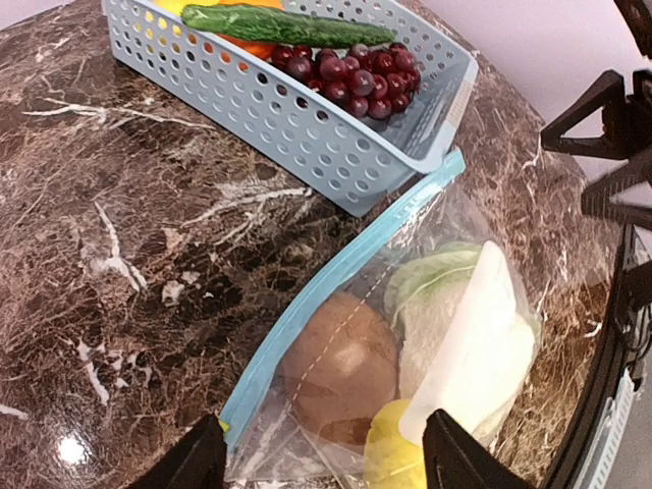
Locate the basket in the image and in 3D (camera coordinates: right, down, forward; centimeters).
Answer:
(307, 133), at (-0.6, -7.1, 21.4)

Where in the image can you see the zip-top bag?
(480,325)

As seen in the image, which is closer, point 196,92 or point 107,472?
point 107,472

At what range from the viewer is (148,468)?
15.2 centimetres

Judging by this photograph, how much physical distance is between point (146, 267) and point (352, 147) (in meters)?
0.146

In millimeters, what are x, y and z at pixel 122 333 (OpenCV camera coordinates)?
(-113, 51, 178)

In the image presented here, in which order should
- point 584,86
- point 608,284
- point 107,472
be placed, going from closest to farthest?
point 107,472
point 608,284
point 584,86

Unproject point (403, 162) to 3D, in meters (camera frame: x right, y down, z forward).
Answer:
(0.048, -0.046, 0.186)

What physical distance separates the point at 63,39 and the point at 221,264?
0.291 meters

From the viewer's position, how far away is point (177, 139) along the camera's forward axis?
0.789 ft

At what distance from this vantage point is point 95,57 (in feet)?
0.803

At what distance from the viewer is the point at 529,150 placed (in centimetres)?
41.6

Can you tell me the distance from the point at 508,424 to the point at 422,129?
25.9cm

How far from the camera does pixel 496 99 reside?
44.4cm

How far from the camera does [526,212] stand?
352 mm

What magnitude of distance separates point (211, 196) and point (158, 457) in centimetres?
17.1

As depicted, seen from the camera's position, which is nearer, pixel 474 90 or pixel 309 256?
pixel 309 256

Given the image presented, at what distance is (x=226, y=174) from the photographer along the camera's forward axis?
9.55 inches

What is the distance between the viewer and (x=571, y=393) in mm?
273
